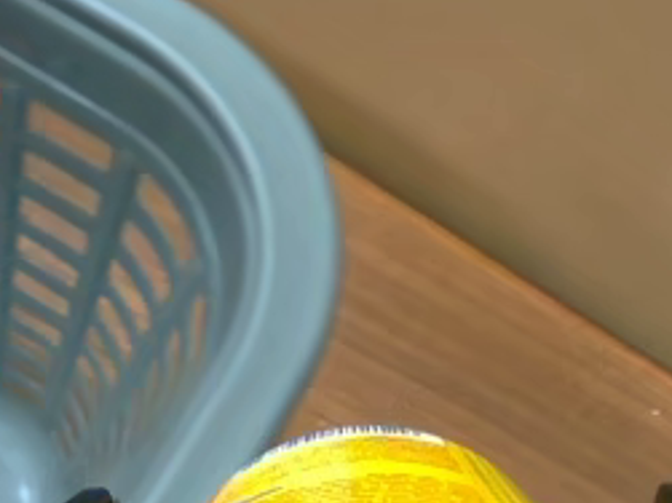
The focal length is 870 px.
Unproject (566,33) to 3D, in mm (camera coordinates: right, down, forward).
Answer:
(116, -110, 429)

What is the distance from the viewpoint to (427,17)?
463 millimetres

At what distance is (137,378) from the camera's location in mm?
282

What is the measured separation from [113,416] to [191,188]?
12.9 cm

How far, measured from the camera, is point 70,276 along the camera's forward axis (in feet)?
0.984

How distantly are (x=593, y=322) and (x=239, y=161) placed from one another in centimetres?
41.8

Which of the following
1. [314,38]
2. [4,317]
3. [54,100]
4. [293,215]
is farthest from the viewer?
[314,38]

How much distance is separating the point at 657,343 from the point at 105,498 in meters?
0.528

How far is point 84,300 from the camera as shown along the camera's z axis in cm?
29.2

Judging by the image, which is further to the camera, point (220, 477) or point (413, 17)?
point (413, 17)

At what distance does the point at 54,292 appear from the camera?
314mm

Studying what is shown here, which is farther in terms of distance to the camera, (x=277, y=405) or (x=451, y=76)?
(x=451, y=76)

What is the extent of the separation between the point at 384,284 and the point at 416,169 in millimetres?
81

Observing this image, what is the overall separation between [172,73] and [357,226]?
342 millimetres

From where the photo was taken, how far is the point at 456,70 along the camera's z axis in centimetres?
48.2

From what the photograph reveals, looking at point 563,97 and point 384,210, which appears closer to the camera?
point 563,97

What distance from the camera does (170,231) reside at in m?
0.239

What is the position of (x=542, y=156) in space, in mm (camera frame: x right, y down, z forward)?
(120, -55, 496)

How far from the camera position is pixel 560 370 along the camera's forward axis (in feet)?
1.751

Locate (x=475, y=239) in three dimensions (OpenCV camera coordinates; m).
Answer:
(0.092, -0.008, 0.570)

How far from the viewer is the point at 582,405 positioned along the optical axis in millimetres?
527

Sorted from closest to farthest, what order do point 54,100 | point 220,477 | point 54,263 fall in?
1. point 220,477
2. point 54,100
3. point 54,263

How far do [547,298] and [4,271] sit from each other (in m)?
0.355
